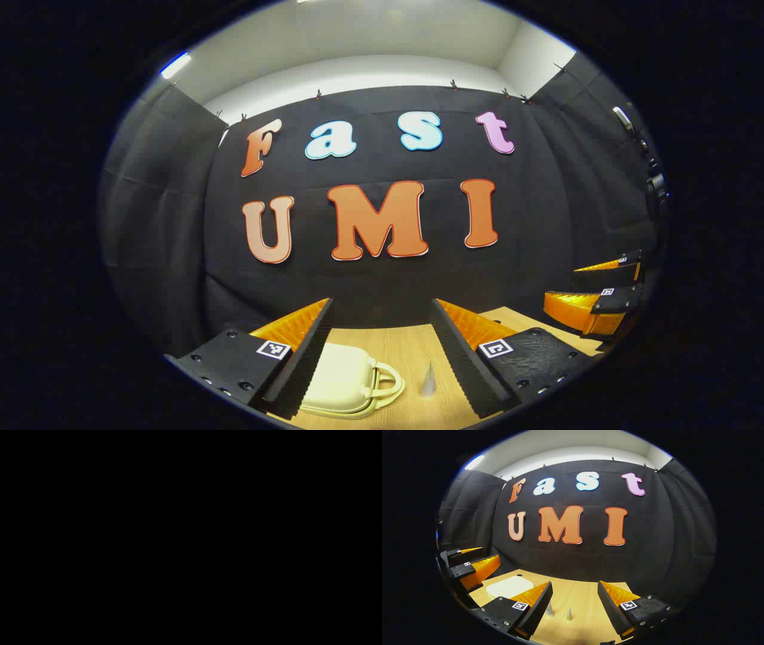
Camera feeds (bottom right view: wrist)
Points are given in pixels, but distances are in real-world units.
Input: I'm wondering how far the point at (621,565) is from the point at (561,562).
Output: 18.7 inches
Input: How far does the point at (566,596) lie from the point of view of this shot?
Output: 21.2 inches
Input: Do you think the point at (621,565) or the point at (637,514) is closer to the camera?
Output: The point at (637,514)
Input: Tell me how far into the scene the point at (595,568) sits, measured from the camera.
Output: 27.7 inches
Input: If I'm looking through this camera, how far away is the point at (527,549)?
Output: 31.5 inches
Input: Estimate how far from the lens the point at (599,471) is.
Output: 22.2 inches
